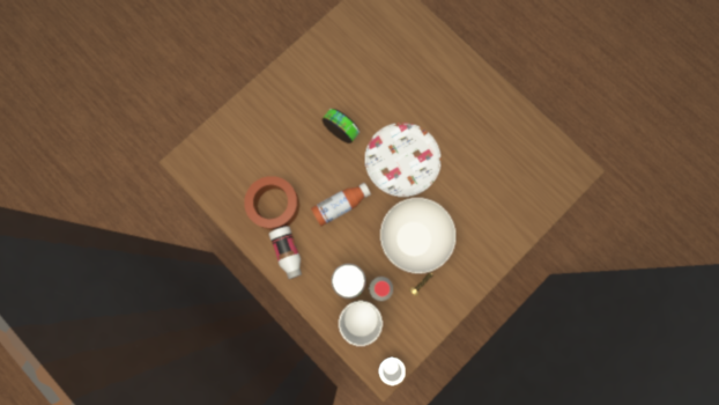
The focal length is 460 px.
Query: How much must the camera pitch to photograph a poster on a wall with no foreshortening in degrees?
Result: 80°
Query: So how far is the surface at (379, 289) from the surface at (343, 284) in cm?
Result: 7.1 cm
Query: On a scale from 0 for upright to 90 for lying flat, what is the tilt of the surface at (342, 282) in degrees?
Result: 90°
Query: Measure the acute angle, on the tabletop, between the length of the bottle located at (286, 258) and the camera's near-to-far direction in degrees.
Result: 17°
